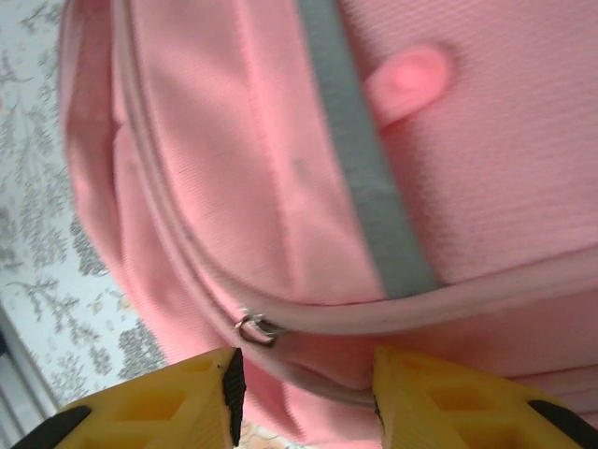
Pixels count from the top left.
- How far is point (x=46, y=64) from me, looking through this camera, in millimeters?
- about 289 millimeters
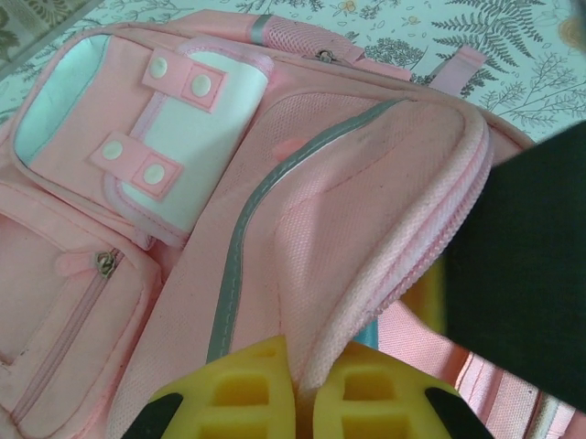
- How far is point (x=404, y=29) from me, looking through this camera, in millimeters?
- about 351 millimeters
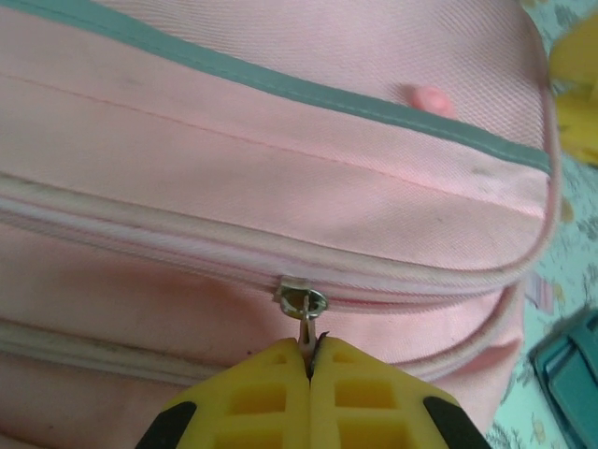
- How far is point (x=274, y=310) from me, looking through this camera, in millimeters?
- about 122 millimeters
